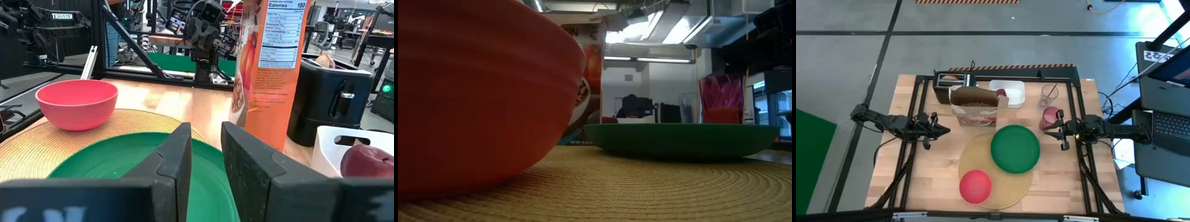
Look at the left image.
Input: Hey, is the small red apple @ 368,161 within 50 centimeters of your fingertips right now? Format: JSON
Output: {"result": true}
